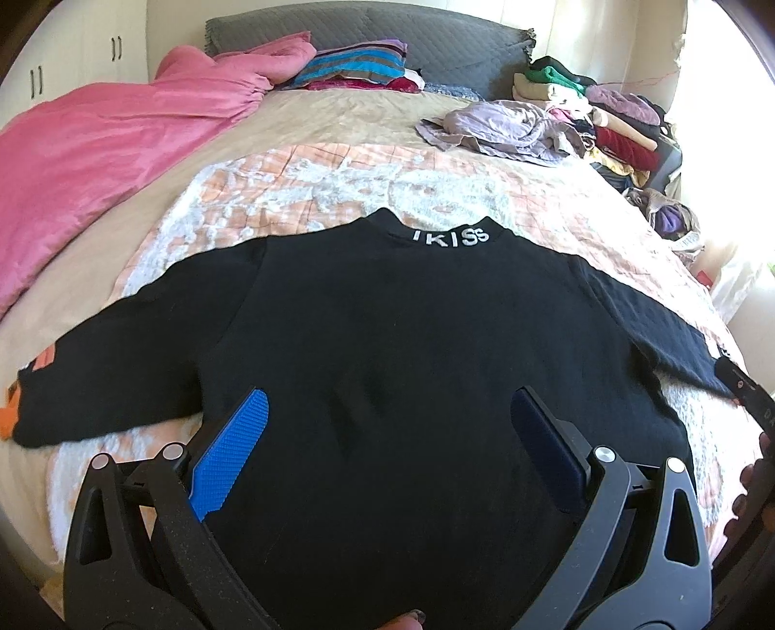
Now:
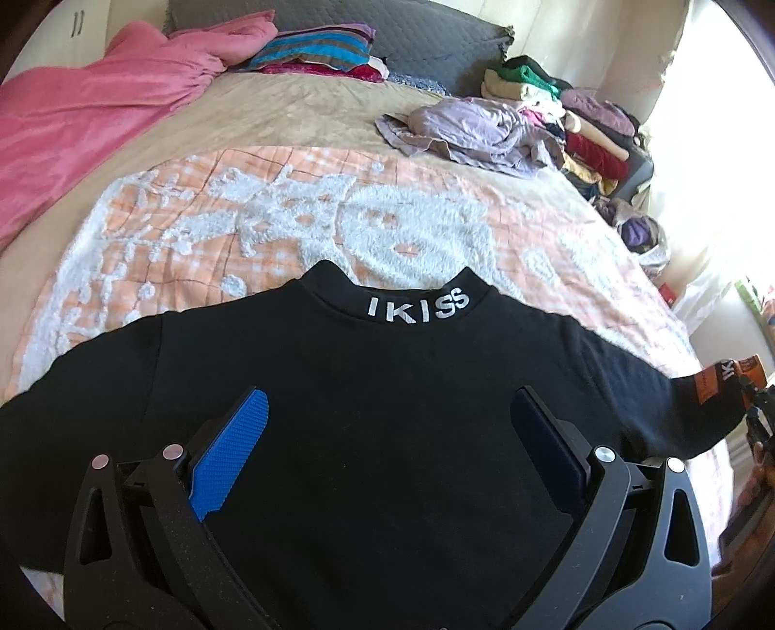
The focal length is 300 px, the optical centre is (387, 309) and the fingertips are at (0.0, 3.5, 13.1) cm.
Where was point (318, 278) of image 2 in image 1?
[378, 217]
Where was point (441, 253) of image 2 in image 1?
[469, 212]
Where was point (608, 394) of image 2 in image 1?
[615, 313]
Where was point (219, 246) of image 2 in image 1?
[301, 207]
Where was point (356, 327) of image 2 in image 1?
[404, 246]
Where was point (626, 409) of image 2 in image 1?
[635, 328]
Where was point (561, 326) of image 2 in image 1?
[569, 261]
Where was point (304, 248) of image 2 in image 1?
[366, 206]
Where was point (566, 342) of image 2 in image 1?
[574, 271]
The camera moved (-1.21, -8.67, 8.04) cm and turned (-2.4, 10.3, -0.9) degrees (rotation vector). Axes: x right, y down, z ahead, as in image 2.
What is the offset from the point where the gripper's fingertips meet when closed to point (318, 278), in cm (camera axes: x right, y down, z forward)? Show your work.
In image 1: (378, 217)
Lens distortion: small
With the camera's turn undone = (378, 217) rotated by (2.4, -10.3, 0.9) degrees = (324, 200)
Disparity in y = 200 - 278 = -78 px
Pixels from centre = 200 - 309 = -109 px
Depth = (focal length · move down - pixels from centre · move ahead) / disparity = (300 · (-8.67) - (-109) · 8.04) / (-78) = (-2601 - (-876.36)) / (-78) = -1724.64 / (-78) = 22.1 cm
Right of the camera = (x - centre x) · depth / focal length = (318 - 387) · 22.1 / 300 = -5.1 cm
Down from the camera = (y - centre y) · depth / focal length = (278 - 309) · 22.1 / 300 = -2.3 cm
Offset = (right, down, depth) - fingertips = (-5.1, -2.3, 22.1) - (0.0, 3.5, 13.1) = (-5.1, -5.8, 9.0) cm
Would closing now pinch that exact spot? no
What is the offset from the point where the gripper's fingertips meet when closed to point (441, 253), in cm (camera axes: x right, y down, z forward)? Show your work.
In image 1: (469, 212)
Lens distortion: too large to triangulate
Estimated depth ≈ 30.3 cm
Right of the camera ≈ 5.6 cm
Down from the camera ≈ -5.8 cm
Offset = (right, down, depth) - fingertips = (5.6, -5.8, 30.3) - (0.0, 3.5, 13.1) = (5.6, -9.3, 17.2) cm
Would closing now pinch that exact spot? no
